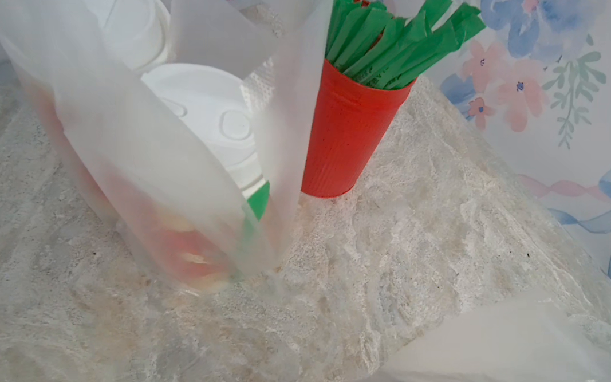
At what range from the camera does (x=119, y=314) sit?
33.0 cm

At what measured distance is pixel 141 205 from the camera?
222mm

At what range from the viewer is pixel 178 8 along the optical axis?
249 mm

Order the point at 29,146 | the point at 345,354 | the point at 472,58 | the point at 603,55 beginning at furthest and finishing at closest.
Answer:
the point at 472,58 > the point at 603,55 > the point at 29,146 > the point at 345,354

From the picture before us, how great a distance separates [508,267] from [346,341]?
0.807 ft

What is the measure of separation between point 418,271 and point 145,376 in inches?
11.42

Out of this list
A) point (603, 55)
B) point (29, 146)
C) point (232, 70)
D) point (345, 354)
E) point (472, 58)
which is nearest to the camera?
point (232, 70)

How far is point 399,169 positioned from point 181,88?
1.082ft

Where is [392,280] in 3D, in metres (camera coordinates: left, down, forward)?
(-0.097, 0.095, 0.410)

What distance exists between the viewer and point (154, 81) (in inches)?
8.65

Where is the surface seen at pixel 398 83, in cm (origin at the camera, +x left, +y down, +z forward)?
(-7.6, -7.8, 31.7)

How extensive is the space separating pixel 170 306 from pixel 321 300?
13.9 cm

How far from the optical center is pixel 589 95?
497 millimetres

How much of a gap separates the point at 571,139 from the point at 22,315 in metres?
0.660

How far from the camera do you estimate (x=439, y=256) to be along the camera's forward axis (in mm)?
442

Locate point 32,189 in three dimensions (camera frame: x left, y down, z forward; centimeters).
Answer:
(23.6, 0.3, 36.7)

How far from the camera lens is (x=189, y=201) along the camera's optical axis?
209mm

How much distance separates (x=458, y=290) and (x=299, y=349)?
0.203 metres

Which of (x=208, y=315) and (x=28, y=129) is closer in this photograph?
(x=208, y=315)

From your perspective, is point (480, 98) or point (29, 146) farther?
point (480, 98)

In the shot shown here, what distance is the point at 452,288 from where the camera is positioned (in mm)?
424

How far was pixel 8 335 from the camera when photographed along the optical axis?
12.00 inches

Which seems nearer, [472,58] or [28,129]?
[28,129]
